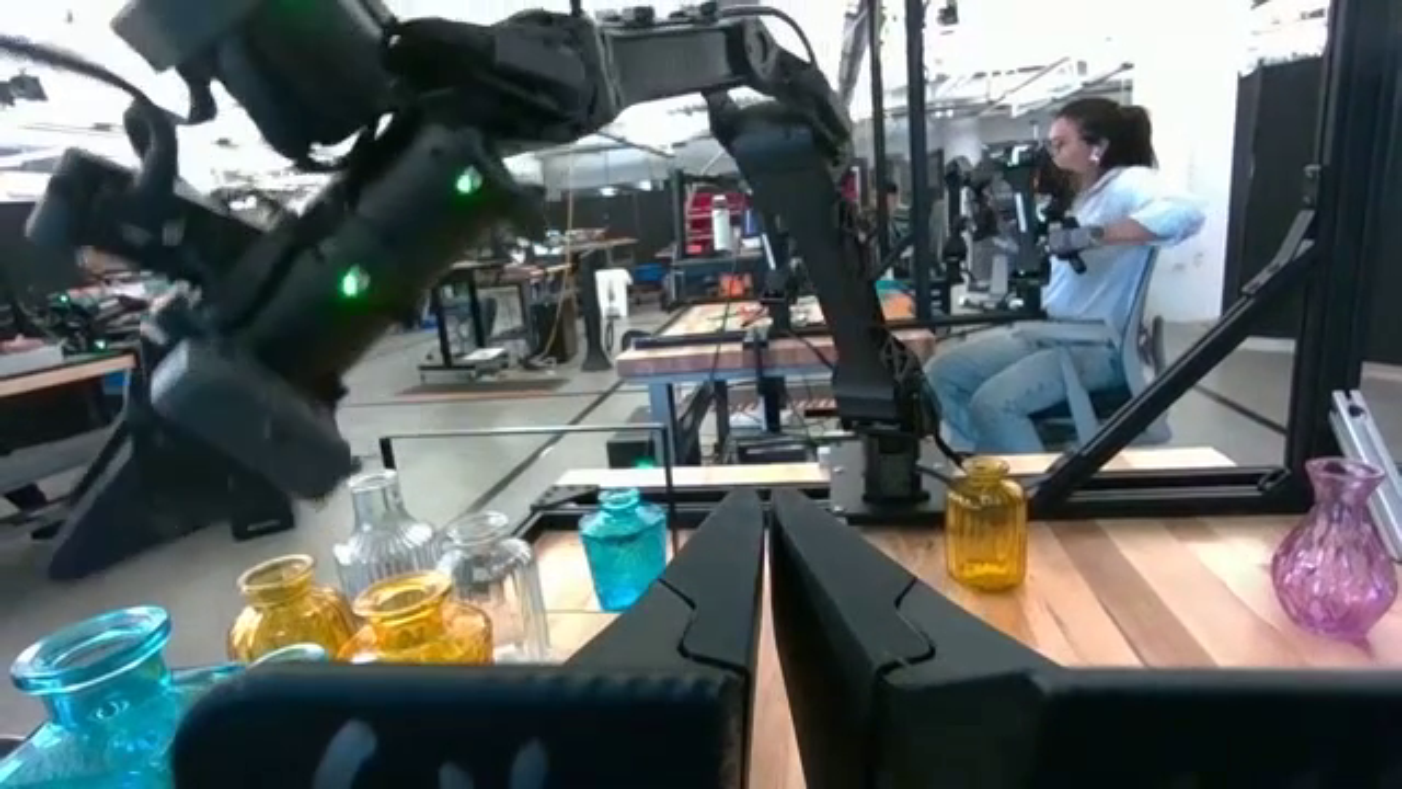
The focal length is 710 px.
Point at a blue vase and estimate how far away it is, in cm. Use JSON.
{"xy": [621, 529], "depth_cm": 55.0}
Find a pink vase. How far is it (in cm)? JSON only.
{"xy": [1330, 566], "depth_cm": 44.6}
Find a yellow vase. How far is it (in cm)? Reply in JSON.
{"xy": [426, 627], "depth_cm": 33.1}
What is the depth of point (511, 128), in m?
0.296
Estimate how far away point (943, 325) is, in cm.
187.1
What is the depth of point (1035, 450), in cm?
212.5
